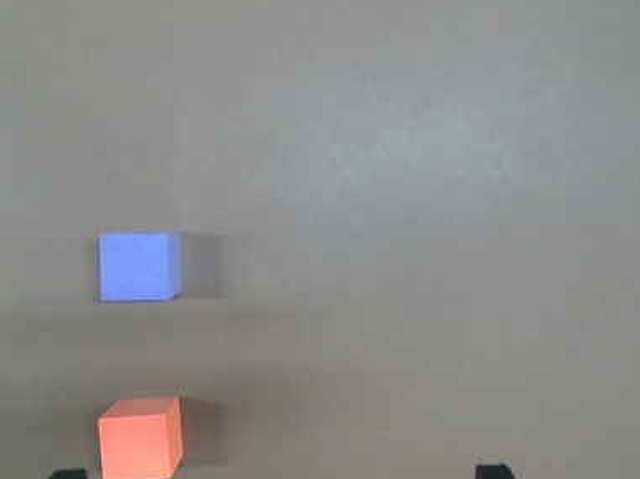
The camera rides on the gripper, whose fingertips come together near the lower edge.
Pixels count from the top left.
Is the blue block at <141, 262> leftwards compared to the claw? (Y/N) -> Y.
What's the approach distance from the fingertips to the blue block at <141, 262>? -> That'd be 420 mm.
